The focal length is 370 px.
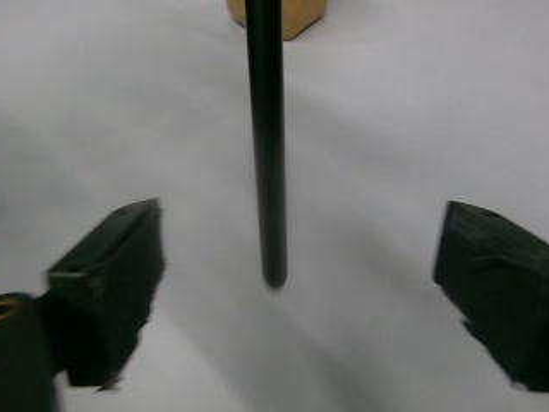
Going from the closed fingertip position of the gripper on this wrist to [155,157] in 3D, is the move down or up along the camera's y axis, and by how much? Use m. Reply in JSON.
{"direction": "up", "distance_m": 0.038}

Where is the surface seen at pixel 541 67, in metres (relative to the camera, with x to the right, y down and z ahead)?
(0.180, -0.093, 0.256)

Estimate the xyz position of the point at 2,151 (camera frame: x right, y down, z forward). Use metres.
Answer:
(-0.194, -0.039, 0.258)

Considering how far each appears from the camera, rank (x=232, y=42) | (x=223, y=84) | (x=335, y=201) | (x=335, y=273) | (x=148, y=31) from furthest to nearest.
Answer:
(x=148, y=31) → (x=232, y=42) → (x=223, y=84) → (x=335, y=201) → (x=335, y=273)

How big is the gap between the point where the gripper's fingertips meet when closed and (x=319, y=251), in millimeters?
86

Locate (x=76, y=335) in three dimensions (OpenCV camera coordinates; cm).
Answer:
(-3.6, 2.4, 6.7)

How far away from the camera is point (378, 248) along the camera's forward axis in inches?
7.61

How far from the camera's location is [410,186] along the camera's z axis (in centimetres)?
21.2

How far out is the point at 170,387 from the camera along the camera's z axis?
0.164 metres

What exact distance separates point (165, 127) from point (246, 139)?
5.9 cm

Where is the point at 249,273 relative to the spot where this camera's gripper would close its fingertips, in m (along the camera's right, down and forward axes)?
(-0.018, 0.028, 0.078)

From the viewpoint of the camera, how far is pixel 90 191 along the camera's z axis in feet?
0.755

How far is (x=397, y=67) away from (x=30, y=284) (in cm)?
27.2

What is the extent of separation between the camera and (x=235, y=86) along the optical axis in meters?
0.274

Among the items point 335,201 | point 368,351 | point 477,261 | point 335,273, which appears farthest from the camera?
point 335,201

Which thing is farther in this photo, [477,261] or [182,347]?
[182,347]

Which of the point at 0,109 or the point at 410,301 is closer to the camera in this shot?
the point at 410,301

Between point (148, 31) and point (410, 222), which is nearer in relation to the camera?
point (410, 222)

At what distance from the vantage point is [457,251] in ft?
0.291

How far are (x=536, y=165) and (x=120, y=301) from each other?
0.229 m

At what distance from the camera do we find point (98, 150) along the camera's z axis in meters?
0.250

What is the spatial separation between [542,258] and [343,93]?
20.9cm

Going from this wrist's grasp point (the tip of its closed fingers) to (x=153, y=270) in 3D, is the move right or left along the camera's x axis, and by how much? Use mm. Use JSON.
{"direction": "left", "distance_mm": 35}

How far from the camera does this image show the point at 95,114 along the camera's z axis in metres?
0.271

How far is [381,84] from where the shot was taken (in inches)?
10.26

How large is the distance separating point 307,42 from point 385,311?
21.7cm

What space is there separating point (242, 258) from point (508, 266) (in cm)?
13.9
